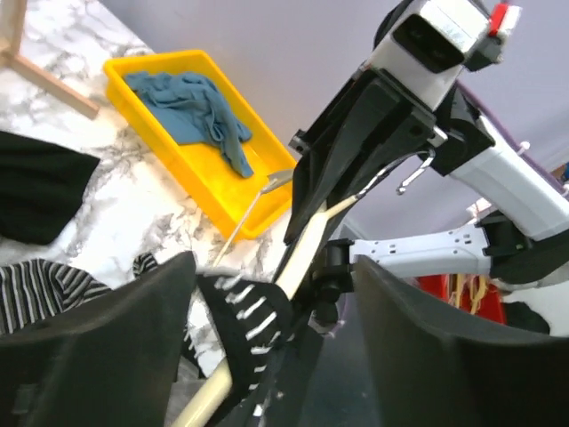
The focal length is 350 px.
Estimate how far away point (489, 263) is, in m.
0.46
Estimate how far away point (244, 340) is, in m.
0.15
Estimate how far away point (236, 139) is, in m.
0.67
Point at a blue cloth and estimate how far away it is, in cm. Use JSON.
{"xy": [187, 102], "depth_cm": 65.1}
